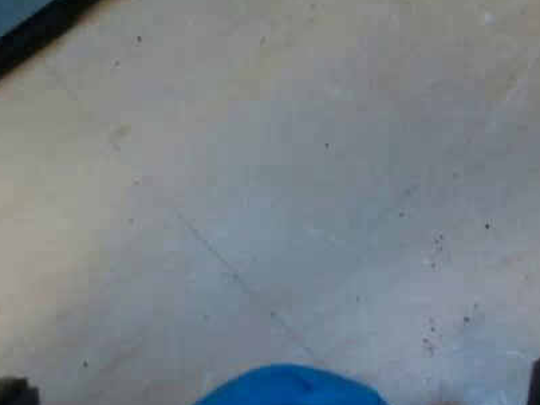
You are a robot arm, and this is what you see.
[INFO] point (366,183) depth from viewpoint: 6.8 inches.
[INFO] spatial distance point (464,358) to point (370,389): 0.8 inches.
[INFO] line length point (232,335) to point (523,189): 2.7 inches.
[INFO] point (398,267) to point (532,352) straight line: 1.2 inches.
